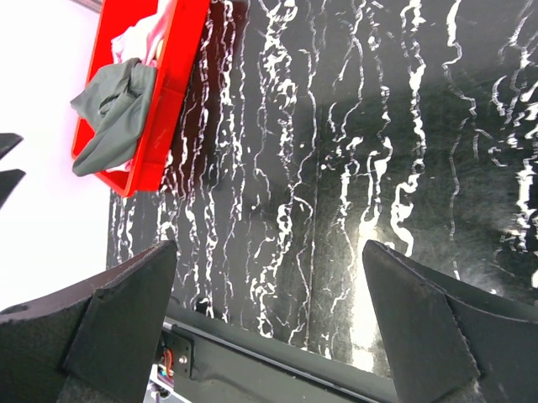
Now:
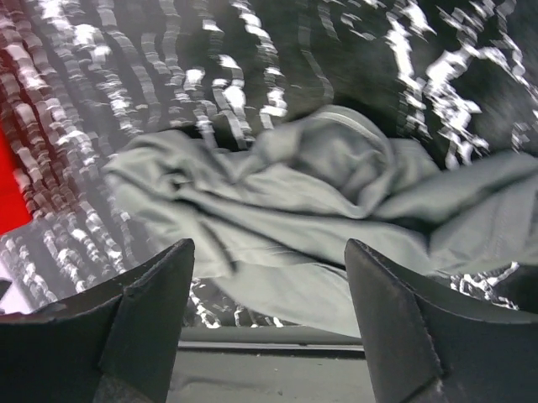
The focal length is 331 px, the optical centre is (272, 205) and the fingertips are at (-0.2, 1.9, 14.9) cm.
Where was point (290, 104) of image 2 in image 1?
[422, 188]
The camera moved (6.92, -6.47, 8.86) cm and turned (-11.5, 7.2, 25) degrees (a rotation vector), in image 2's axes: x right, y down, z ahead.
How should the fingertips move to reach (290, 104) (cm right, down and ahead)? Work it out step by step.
Match in image 1: (422, 188)
Lens distortion: small
Corrected for the turn = (422, 188) rotated by (11.5, -7.2, -25) degrees = (346, 70)
Shift in x = 346 - 290 = 56 px
Pixels from centre = 346 - 272 = 74 px
Depth = (focal length * move right - pixels from centre * move ahead) / shift = (331 * 6.92 - 74 * 8.86) / 56 = (2290.52 - 655.64) / 56 = 1634.88 / 56 = 29.2 cm
Right of the camera = (x - centre x) * depth / focal length = (290 - 272) * 29.2 / 331 = 1.6 cm
Down from the camera = (y - centre y) * depth / focal length = (104 - 205) * 29.2 / 331 = -8.9 cm
From the fingertips = (right, down, depth) - fingertips = (1.6, -8.9, 29.2) - (-0.2, 1.9, 14.9) = (1.8, -10.8, 14.3) cm
Between the fingers? no
